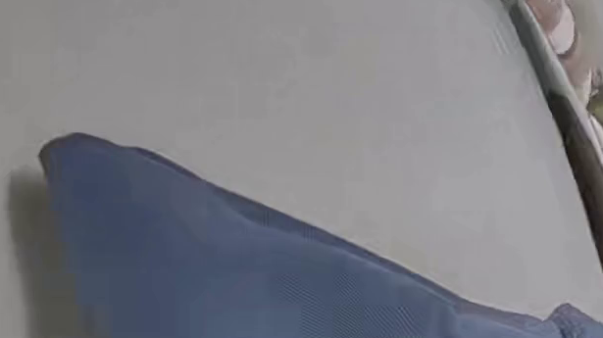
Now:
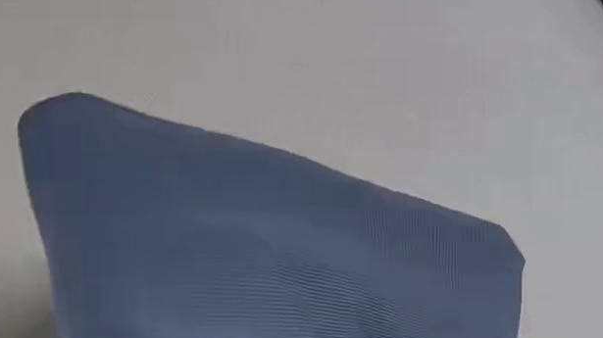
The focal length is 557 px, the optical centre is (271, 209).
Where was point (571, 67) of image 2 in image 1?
[514, 124]
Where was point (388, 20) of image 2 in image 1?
out of view
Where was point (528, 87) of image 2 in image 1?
[479, 113]
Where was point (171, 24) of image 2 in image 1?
out of view
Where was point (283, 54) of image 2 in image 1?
out of view
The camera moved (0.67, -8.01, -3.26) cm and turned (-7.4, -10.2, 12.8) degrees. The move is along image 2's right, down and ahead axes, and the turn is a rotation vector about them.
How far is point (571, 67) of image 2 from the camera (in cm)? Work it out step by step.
Match in image 1: (514, 124)
Lens distortion: too large to triangulate
Depth by eye: about 54.5 cm
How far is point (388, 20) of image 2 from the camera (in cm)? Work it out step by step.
Match in image 1: out of view, so can't triangulate
Depth by eye: about 33.5 cm
